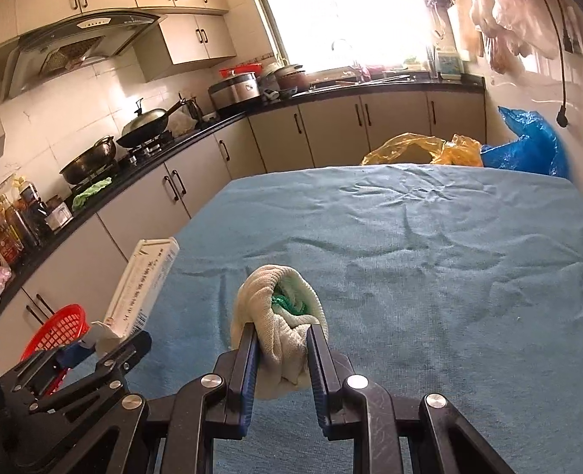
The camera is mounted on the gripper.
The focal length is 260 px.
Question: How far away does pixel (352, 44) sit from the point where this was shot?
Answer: around 150.0 centimeters

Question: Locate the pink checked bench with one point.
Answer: I'd need a view that shows the pink checked bench, and this one doesn't.

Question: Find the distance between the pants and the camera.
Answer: This photo doesn't show any pants.

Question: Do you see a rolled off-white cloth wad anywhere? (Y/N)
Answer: Y

